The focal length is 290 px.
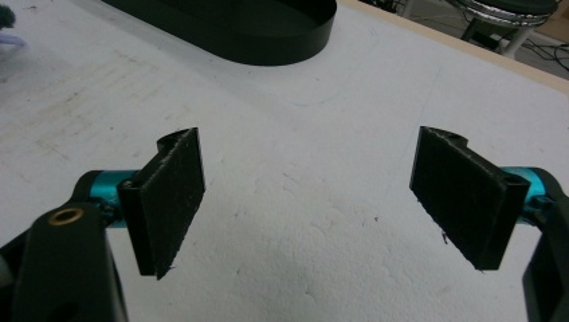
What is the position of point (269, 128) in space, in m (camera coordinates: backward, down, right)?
(-0.218, -0.024, -0.011)

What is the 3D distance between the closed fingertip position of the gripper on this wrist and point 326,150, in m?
0.101

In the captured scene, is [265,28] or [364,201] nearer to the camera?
[364,201]

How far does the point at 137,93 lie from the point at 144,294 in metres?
0.152

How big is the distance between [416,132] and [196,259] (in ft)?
0.614

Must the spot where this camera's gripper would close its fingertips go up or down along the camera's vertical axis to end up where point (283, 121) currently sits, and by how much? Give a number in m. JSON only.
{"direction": "up", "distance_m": 0.037}

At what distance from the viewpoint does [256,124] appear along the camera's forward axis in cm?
21.9

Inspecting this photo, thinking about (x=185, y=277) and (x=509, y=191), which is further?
(x=185, y=277)

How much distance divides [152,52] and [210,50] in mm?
51

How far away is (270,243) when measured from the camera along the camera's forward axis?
16.3cm

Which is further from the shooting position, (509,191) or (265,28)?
(265,28)

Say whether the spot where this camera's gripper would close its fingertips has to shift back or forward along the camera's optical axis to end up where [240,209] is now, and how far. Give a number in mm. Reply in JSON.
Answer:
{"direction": "forward", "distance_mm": 61}

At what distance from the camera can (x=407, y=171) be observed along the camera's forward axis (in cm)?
20.7

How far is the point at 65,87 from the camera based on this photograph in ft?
0.721

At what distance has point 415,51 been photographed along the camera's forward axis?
31.1cm

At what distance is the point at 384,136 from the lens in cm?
22.6

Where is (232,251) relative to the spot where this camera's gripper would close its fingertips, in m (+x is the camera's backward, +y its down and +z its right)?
(-0.045, 0.043, -0.037)

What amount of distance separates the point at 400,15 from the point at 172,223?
6.273ft

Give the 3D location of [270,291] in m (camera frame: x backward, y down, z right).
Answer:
(-0.147, 0.067, -0.007)

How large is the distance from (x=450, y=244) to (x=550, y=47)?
7.108 ft

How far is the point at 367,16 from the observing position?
0.348m

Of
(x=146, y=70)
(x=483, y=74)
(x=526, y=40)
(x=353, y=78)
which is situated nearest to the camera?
(x=146, y=70)

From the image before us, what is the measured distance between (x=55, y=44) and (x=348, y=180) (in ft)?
0.893

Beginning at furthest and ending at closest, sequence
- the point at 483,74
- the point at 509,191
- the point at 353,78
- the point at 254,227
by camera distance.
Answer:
the point at 483,74
the point at 353,78
the point at 254,227
the point at 509,191

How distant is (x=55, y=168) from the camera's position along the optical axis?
0.581ft

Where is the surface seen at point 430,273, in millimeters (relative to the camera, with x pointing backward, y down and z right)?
(-162, 63, 82)

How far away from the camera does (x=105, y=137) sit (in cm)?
19.5
